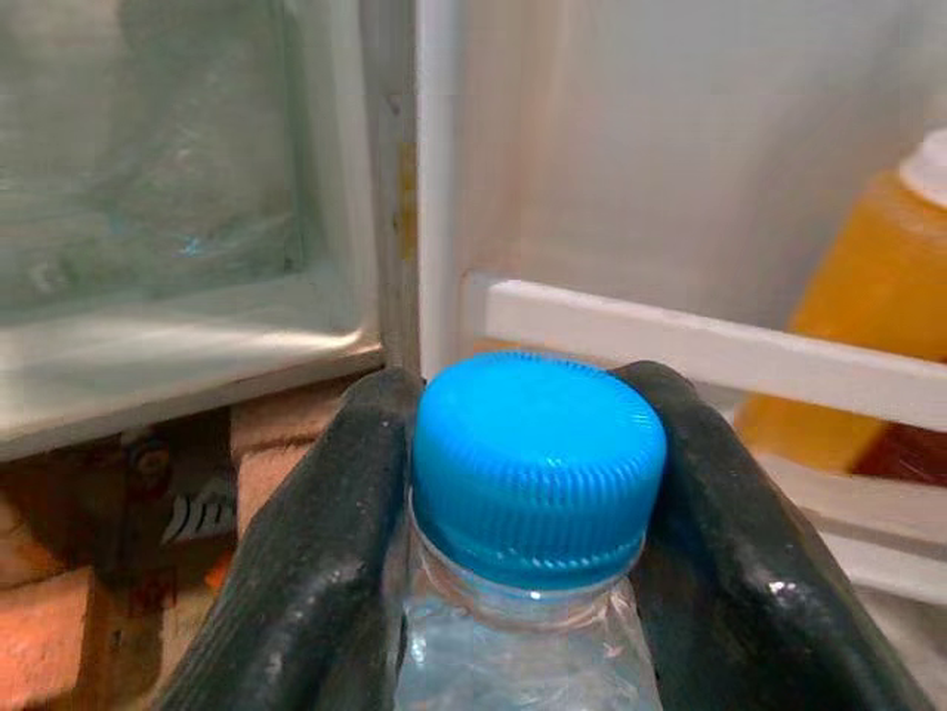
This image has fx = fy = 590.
camera to the blue ribbed cap at x=540, y=451 distance pls
In cm, please. Round it.
6 centimeters.
camera to the orange-filled bottle at x=876, y=295 distance pls
In cm, please. Round it.
20 centimeters.
Does a 5.7 centimeters opening suffice to grasp the blue ribbed cap at x=540, y=451 across its width? (Y/N)
Y.
